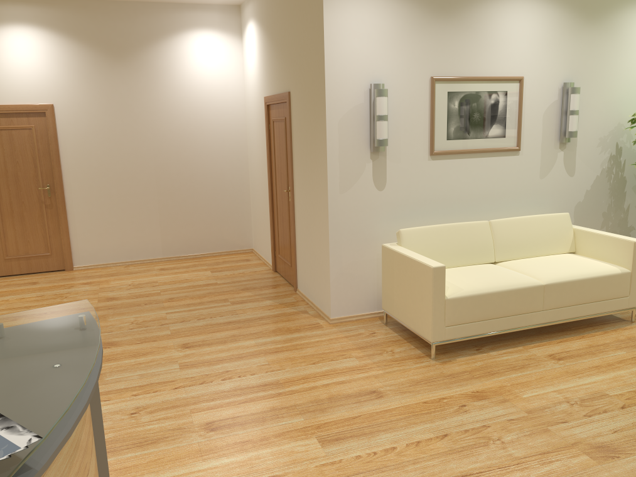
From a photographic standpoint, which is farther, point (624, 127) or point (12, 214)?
point (12, 214)

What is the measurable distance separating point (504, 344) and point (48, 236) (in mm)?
5685

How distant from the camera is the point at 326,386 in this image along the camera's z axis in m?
3.89

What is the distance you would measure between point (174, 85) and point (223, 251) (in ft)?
7.66

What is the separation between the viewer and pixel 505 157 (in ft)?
17.7

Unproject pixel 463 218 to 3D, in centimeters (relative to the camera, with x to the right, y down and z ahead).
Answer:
(140, -19, 538)

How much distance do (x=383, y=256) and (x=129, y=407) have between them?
2397 millimetres

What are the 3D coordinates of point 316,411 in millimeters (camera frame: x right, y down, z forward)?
(-8, 1107, 3568)

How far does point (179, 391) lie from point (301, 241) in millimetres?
2273

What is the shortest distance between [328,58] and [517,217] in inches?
89.6

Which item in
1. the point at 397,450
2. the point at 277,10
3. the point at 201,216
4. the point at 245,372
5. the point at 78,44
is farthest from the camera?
the point at 201,216

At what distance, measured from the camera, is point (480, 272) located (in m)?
4.73

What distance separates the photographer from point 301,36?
5.14 metres

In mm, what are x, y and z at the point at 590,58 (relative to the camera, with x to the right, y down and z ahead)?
(2702, -1787, 5522)

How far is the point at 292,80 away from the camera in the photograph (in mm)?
5535

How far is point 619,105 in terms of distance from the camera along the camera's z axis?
18.9 feet

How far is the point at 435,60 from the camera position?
497 centimetres

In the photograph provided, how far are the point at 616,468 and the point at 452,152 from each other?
120 inches

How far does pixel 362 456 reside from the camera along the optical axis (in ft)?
10.1

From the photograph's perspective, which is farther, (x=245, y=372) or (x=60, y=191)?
(x=60, y=191)

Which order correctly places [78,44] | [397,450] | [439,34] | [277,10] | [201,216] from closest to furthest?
1. [397,450]
2. [439,34]
3. [277,10]
4. [78,44]
5. [201,216]

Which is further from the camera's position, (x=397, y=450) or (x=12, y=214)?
(x=12, y=214)

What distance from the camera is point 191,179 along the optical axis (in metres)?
7.59
